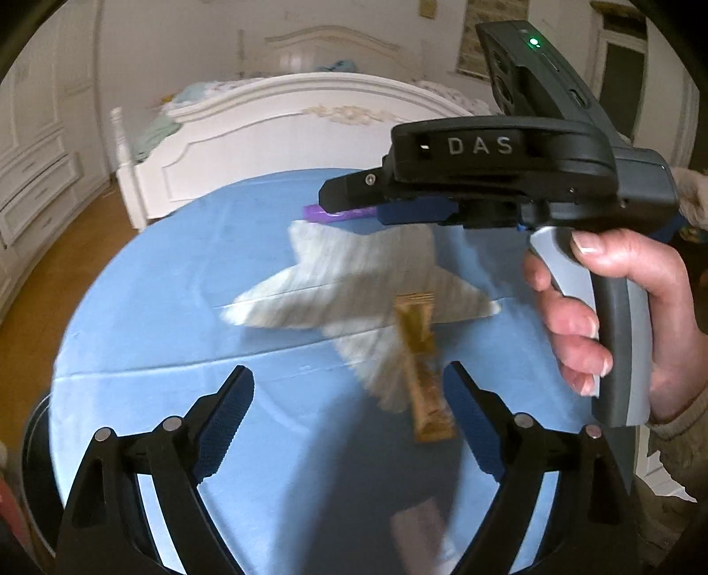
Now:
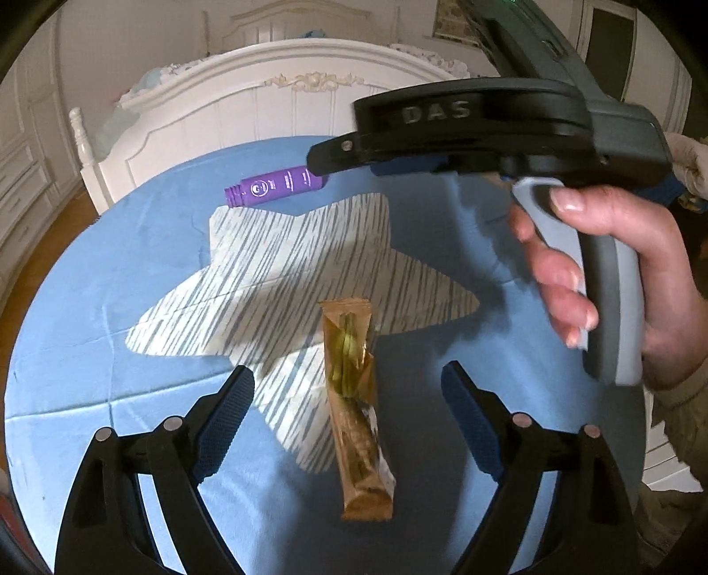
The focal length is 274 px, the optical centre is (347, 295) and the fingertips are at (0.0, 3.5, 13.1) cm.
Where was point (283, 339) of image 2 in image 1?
[365, 320]
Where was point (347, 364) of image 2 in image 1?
[415, 336]
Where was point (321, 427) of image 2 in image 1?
[397, 380]
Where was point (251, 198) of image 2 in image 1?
[326, 217]
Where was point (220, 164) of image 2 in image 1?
[287, 185]
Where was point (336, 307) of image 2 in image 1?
[406, 299]
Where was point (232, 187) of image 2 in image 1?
[310, 206]
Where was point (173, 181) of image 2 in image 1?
[247, 193]
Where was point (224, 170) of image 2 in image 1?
[292, 190]
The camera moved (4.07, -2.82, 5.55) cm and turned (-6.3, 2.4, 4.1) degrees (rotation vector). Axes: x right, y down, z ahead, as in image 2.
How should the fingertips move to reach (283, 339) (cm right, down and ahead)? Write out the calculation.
In image 1: (365, 320)
Lens distortion: small
With the camera's turn undone = (365, 320) rotated by (6.3, -2.4, -4.1) degrees = (354, 289)
Disparity in x = 354 - 283 = 71 px
Pixels from centre = 354 - 347 = 7 px
Depth = (focal length * move right - pixels from centre * move ahead) / disparity = (274 * 4.07 - 7 * 5.55) / 71 = (1115.18 - 38.85) / 71 = 1076.33 / 71 = 15.2 cm
Right of the camera: about -3.7 cm
Down from the camera: about 2.5 cm
Offset = (right, down, depth) - fingertips = (-3.7, 2.5, 15.2) - (0.0, 3.5, 13.1) = (-3.7, -1.0, 2.1) cm
Between the fingers? no
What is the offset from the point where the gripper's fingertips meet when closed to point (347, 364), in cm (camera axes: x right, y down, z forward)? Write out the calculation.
In image 1: (415, 336)
Lens distortion: small
With the camera's turn undone = (415, 336) rotated by (6.3, -2.4, -4.1) degrees = (404, 301)
Disparity in y = 301 - 364 = -63 px
Pixels from centre = 301 - 295 = 6 px
Depth = (focal length * move down - pixels from centre * move ahead) / disparity = (274 * (-2.82) - 6 * 5.55) / (-63) = (-772.68 - 33.3) / (-63) = -805.98 / (-63) = 12.8 cm
Right of the camera = (x - centre x) * depth / focal length = (347 - 347) * 12.8 / 274 = 0.0 cm
Down from the camera = (y - centre y) * depth / focal length = (364 - 295) * 12.8 / 274 = 3.2 cm
Offset = (right, down, depth) - fingertips = (0.0, 3.2, 12.8) - (0.0, 3.5, 13.1) = (0.0, -0.3, -0.3) cm
Between the fingers? yes
